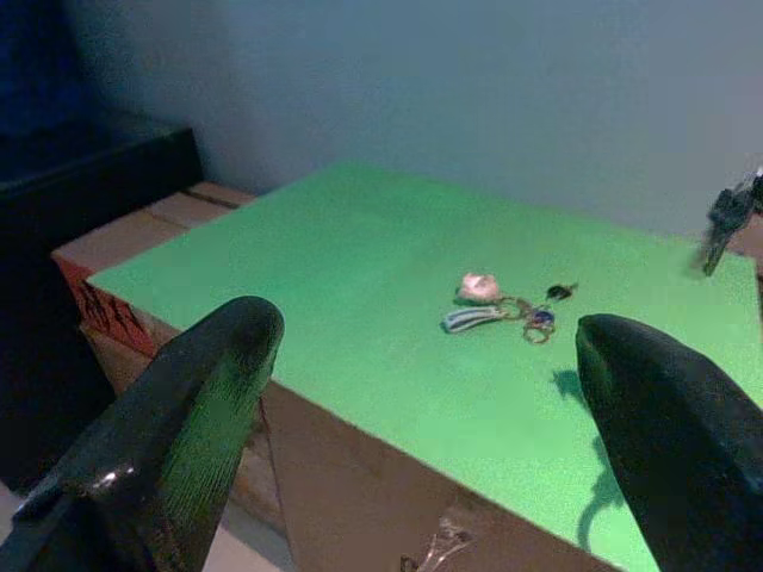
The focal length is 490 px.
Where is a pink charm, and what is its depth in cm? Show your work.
Position in the image: (481, 288)
Opposite edges: (461, 287), (499, 289)
Apparent size = √((499 − 461)² + (289 − 287)²) = 38 px
True size ≈ 3.7 cm
Distance = focal length × true size ÷ apparent size = 490 × 3.7 ÷ 38 = 47.7 cm
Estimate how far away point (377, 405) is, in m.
0.37
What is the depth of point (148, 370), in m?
0.07
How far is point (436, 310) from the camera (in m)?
0.46
